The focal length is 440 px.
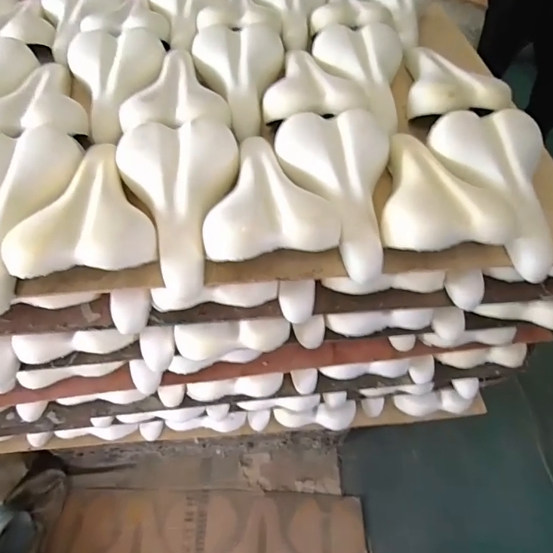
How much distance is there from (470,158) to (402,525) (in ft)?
3.228

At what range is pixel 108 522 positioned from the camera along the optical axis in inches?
48.32

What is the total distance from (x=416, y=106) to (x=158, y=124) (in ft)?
1.291

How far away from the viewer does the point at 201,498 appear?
4.088 feet

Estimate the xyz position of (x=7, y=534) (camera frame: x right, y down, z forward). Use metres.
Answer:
(-0.615, 0.590, 1.060)

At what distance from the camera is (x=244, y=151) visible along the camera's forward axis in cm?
61.8

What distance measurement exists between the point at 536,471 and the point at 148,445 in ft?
3.416

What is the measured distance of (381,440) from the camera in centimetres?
122.5

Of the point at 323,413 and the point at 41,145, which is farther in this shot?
the point at 323,413

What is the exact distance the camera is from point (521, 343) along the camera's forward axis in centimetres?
77.4

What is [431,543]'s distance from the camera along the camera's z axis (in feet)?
3.741

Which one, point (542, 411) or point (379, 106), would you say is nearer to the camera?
point (379, 106)

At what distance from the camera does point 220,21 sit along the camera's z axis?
2.644 ft

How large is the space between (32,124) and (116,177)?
0.529 ft

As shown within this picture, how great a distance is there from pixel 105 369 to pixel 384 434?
32.51 inches

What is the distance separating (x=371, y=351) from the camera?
0.741m

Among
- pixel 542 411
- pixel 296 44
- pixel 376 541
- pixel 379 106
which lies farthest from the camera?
pixel 542 411

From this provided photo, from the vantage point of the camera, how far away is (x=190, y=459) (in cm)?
127.9

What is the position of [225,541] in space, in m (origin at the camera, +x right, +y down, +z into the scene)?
(-0.130, 0.674, 1.171)

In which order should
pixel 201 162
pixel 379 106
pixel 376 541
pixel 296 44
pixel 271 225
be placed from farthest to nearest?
pixel 376 541, pixel 296 44, pixel 379 106, pixel 201 162, pixel 271 225

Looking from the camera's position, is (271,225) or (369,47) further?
(369,47)

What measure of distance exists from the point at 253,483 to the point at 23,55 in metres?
1.142

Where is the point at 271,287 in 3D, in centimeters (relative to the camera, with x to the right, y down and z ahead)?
(-0.7, 1.3, 59.6)
